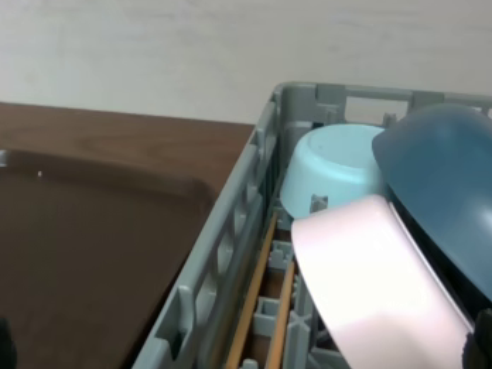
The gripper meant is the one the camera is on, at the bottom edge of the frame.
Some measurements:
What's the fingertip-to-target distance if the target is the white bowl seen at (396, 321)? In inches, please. 4.6
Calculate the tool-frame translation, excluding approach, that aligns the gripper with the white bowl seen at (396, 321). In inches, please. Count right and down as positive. 2.6, 2.3
